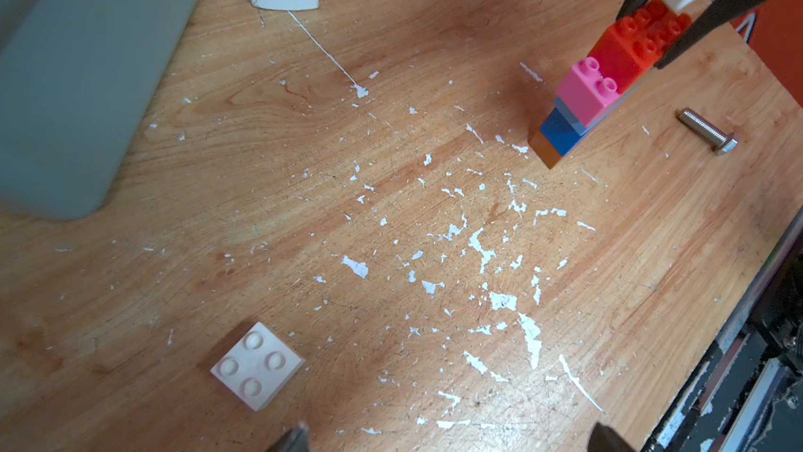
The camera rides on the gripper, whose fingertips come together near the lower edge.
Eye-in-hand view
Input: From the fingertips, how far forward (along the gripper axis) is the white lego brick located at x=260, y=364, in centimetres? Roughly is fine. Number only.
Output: 7
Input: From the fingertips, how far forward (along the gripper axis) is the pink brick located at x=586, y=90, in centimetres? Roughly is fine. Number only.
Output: 16
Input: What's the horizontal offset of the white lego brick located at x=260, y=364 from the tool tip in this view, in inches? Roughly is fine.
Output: 4 to the left
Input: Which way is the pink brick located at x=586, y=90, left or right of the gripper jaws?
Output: right
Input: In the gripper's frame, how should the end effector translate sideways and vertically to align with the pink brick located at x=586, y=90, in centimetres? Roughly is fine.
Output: 9 to the right, 9 up
